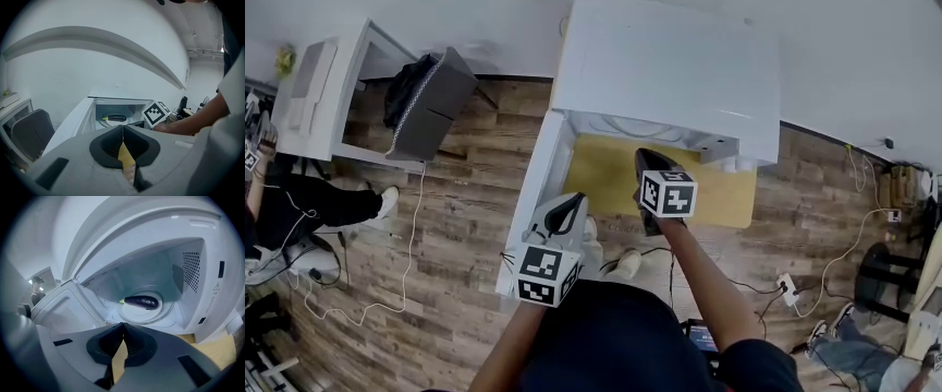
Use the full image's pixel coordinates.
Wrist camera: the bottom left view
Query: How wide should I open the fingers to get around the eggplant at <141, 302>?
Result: 4.1 centimetres
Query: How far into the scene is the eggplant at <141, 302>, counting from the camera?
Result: 19.9 centimetres
